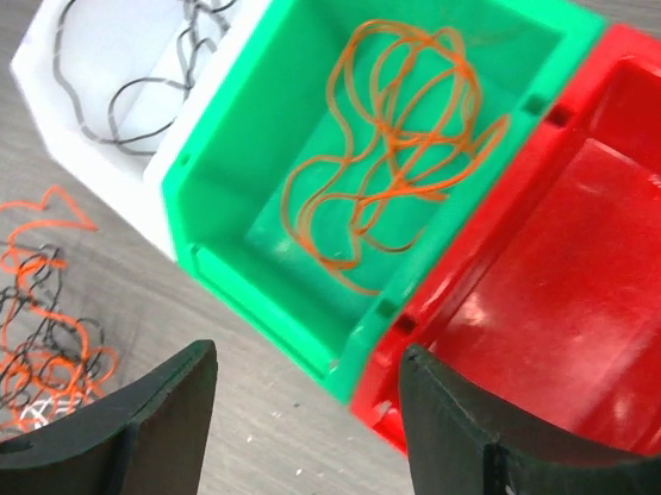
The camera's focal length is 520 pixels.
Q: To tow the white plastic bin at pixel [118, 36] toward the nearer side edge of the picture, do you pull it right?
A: No
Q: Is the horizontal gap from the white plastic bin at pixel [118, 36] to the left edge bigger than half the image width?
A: No
